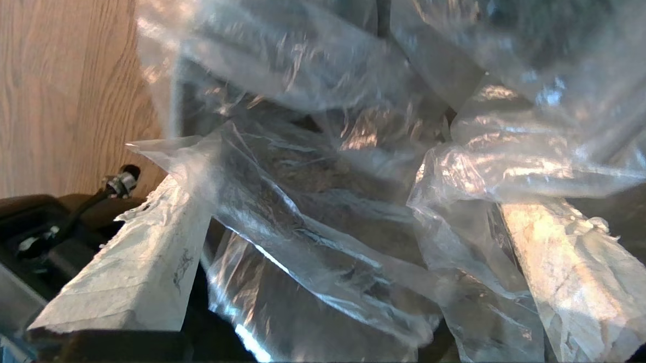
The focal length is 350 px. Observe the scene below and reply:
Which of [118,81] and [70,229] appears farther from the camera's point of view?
[118,81]

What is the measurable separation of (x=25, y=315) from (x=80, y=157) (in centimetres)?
37.0

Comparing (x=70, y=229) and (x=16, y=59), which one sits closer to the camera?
(x=70, y=229)

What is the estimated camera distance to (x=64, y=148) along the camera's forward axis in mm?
627

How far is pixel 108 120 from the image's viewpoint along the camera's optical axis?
22.30 inches

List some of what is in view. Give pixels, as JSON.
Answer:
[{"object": "bag", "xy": [325, 205]}]

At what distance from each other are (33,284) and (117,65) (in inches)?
13.31

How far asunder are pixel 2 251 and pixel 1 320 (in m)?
0.086

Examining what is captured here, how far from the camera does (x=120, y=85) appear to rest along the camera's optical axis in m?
0.533

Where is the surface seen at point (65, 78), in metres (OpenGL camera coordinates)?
(-0.416, 0.166, -0.570)

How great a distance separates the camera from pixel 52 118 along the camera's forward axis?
0.613 m

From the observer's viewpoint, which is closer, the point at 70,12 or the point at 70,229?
the point at 70,229

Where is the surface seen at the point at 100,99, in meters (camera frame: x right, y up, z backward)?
(-0.350, 0.130, -0.557)

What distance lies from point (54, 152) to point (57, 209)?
1.097ft

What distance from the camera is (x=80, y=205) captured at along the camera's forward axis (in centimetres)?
39.3

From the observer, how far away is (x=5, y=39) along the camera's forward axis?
1.931ft

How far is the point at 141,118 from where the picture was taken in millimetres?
541

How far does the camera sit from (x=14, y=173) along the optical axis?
70.5 cm
